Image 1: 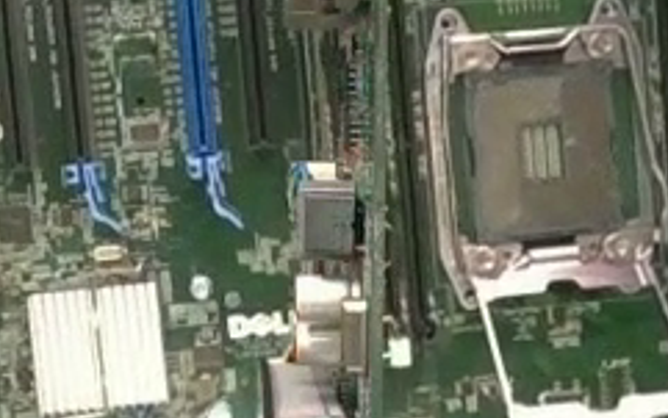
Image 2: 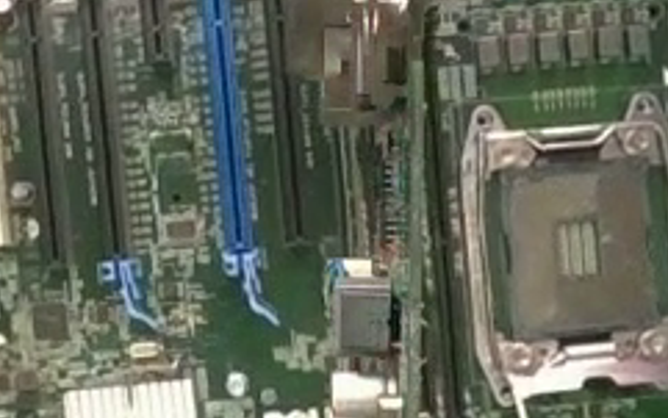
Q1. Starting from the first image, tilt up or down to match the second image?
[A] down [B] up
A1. B

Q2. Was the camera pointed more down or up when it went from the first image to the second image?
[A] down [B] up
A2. B

